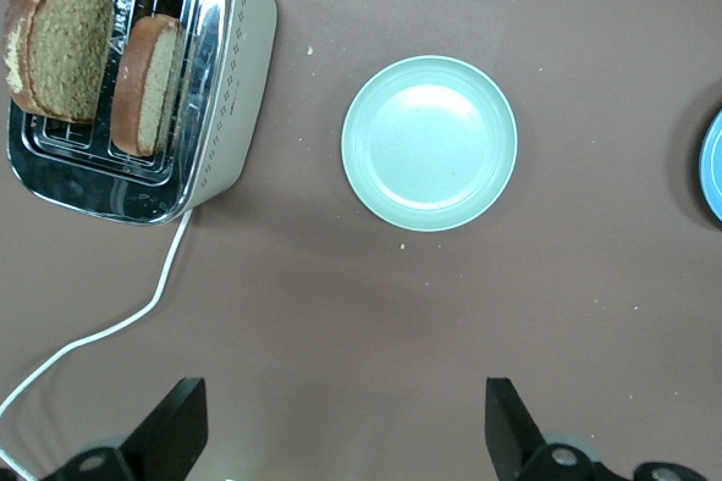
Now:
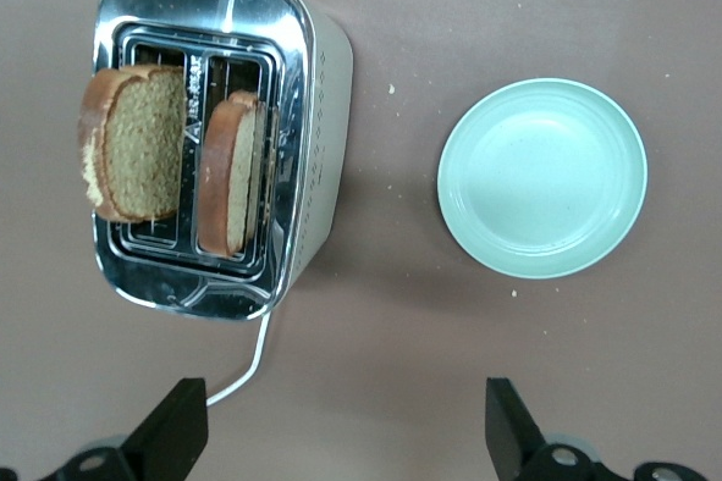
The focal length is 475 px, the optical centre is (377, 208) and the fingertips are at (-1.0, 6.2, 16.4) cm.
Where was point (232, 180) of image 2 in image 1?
[148, 83]
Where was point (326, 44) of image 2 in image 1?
out of view
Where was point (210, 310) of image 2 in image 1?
[115, 211]
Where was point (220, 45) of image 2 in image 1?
out of view
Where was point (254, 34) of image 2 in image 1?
out of view
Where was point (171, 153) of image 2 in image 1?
[94, 64]
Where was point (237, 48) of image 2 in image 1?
out of view
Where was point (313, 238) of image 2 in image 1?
[222, 168]
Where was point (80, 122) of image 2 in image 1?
[7, 11]
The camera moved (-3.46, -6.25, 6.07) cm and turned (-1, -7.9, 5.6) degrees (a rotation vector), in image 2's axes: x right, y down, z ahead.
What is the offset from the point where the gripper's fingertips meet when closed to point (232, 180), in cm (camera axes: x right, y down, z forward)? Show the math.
Match in image 1: (148, 83)
Lens distortion: small
With the camera's turn undone = (148, 83) rotated by (1, 7.9, -5.6) degrees = (213, 100)
Parallax in y = 100 - 180 = -80 px
Pixels from centre = 100 - 208 = -108 px
Depth = (focal length × move down - pixels from centre × move ahead) / parallax = (475 × (-6.25) - (-108) × 6.07) / (-80) = (-2968.75 - (-655.56)) / (-80) = -2313.19 / (-80) = 28.9 cm
Right of the camera = (x - centre x) × depth / focal length = (232 - 377) × 28.9 / 475 = -8.8 cm
Down from the camera = (y - centre y) × depth / focal length = (180 - 208) × 28.9 / 475 = -1.7 cm
Offset = (right, down, depth) - fingertips = (-8.8, -1.7, 28.9) - (-1.0, 6.2, 16.4) = (-7.8, -7.9, 12.5) cm
Would closing now pinch that exact spot? no
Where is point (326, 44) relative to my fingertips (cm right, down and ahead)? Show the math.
Match in image 1: out of view, so can't triangulate
Depth ≈ 34.7 cm
Right of the camera = (x - centre x) × depth / focal length = (326 - 377) × 34.7 / 475 = -3.7 cm
Down from the camera = (y - centre y) × depth / focal length = (44 - 208) × 34.7 / 475 = -12.0 cm
Offset = (right, down, depth) - fingertips = (-3.7, -12.0, 34.7) - (-1.0, 6.2, 16.4) = (-2.7, -18.2, 18.3) cm
Would closing now pinch that exact spot? no
